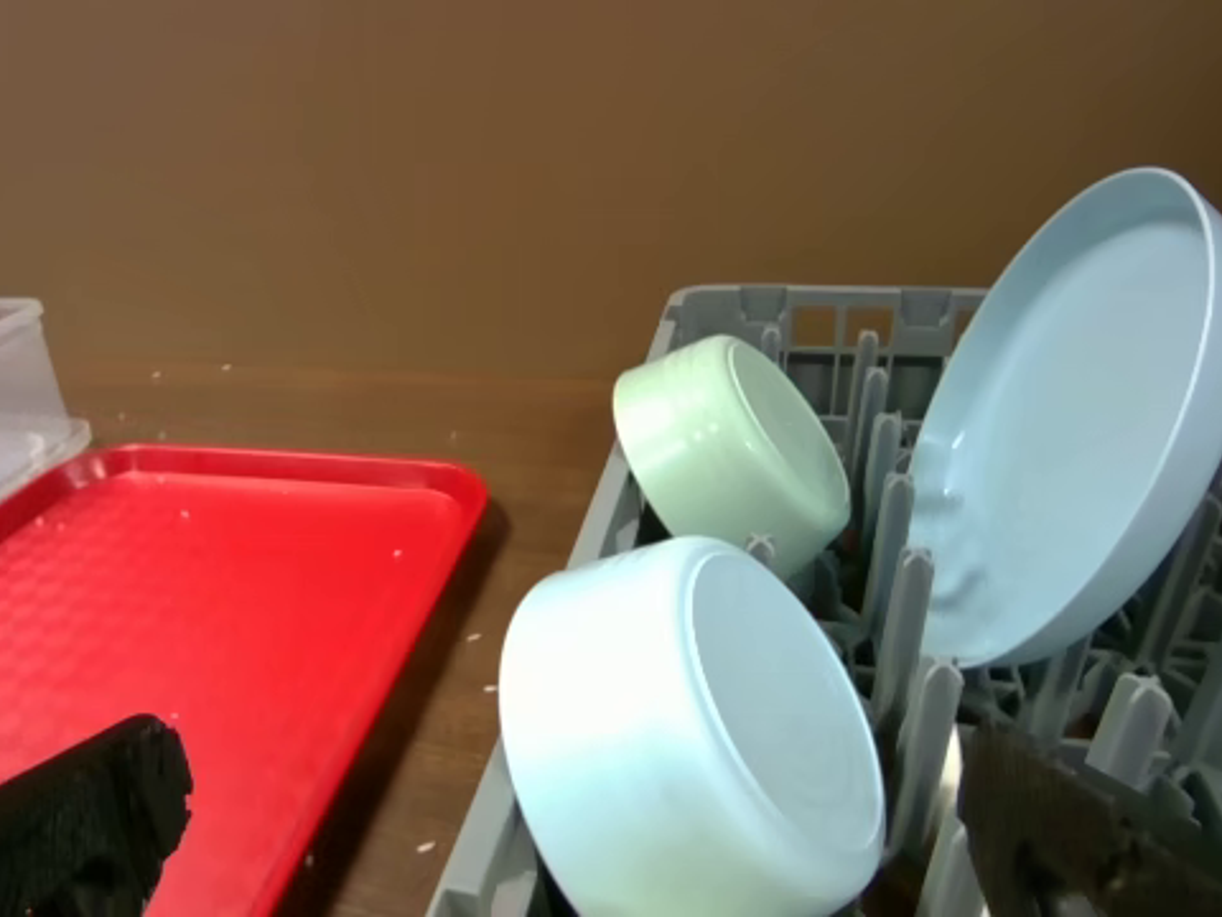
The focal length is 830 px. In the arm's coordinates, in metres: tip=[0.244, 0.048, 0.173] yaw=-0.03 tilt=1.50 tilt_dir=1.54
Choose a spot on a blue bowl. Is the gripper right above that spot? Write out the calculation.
Blue bowl: pixel (693, 727)
Going straight down, the gripper lands: below the picture
Offset right in the picture ≈ 0.026 m
Offset up in the picture ≈ 0.076 m
Picture right, in the arm's axes = (cos(yaw), sin(yaw)) = (cos(-0.03), sin(-0.03)) = (1.000, -0.030)
Picture up, in the arm's axes = (-sin(yaw), cos(yaw)) = (0.030, 1.000)
Move = offset right * picture right + offset up * picture up = 0.026 * (1.000, -0.030) + 0.076 * (0.030, 1.000) = (0.028, 0.075) m
Goal = tip + move = (0.244, 0.048) + (0.028, 0.075) = (0.272, 0.123) m
Length of the move = sqrt(0.028^2 + 0.075^2) = 0.080 m
Lined up (within 0.02 m)? 0.080 >= 0.02, so no
